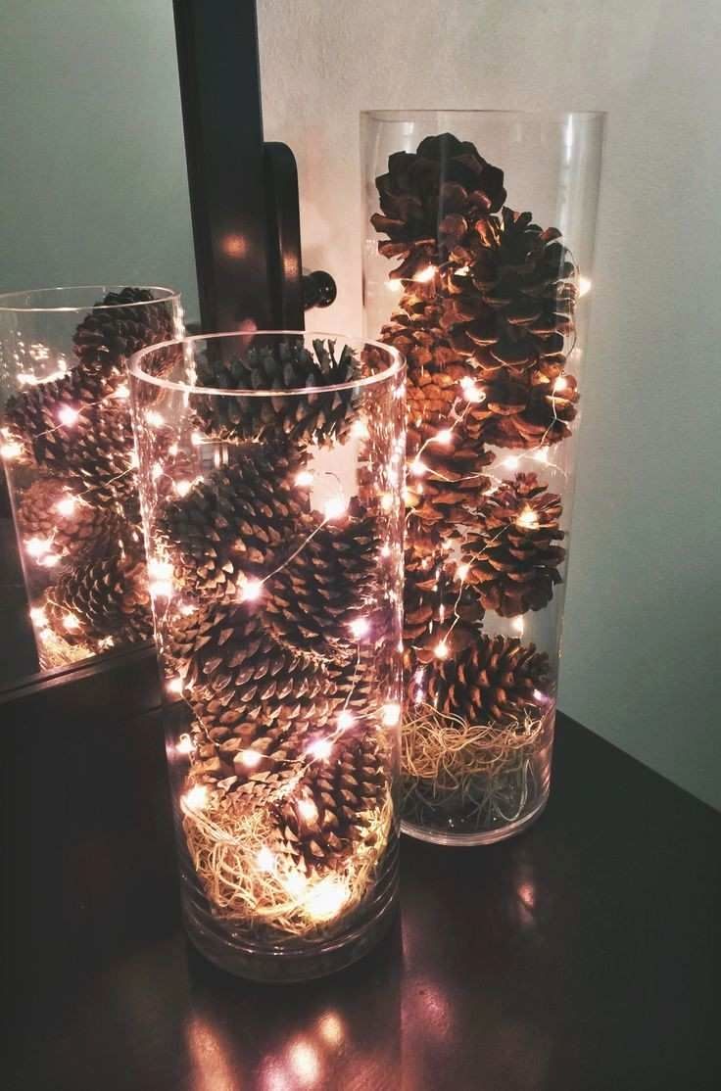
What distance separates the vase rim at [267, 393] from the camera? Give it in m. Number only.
0.634
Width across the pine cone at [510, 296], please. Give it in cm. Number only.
6.6
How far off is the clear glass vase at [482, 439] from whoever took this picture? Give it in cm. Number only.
74.0
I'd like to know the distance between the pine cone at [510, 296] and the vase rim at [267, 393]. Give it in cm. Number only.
14.6
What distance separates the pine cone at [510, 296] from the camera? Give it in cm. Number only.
69.9
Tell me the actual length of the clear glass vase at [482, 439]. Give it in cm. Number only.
38.6
